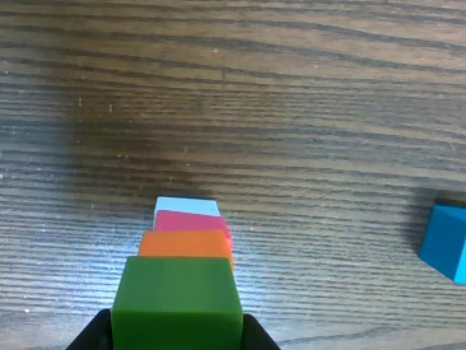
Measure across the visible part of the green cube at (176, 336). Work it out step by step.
Real size ≈ 2.5 cm
Opposite edges: (113, 336), (240, 336)
Size in pixels = 240 - 113 = 127 px
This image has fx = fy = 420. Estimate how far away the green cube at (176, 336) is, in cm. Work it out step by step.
Depth = focal length · real size / size in pixels = 420 · 2.5 / 127 = 8.3 cm
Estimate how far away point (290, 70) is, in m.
0.171
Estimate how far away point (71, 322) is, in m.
0.200
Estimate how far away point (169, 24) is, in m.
0.167
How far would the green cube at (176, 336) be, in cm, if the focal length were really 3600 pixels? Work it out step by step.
Depth = focal length · real size / size in pixels = 3600 · 2.5 / 127 = 70.9 cm
